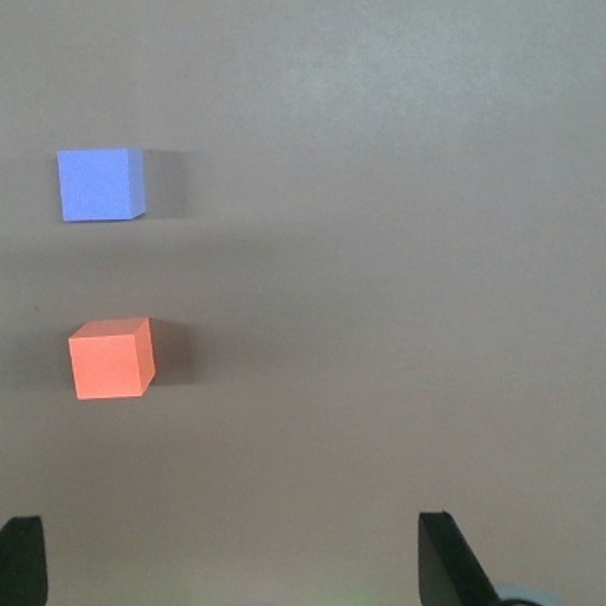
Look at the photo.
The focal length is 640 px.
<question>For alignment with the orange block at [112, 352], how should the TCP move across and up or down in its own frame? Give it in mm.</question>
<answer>Go 134 mm left and 42 mm down.</answer>
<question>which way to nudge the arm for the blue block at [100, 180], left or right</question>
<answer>Looks like left.</answer>
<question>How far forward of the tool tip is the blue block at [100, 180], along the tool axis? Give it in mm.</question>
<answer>Close to 394 mm.</answer>
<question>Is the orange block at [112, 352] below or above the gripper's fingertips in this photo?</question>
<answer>The orange block at [112, 352] appears above the gripper's fingertips in the photo.</answer>
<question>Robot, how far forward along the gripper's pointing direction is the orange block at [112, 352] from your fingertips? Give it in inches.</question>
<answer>Around 16.4 in forward.</answer>
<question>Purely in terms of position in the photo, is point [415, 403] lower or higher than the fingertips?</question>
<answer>In the photo, point [415, 403] appears higher than the fingertips.</answer>
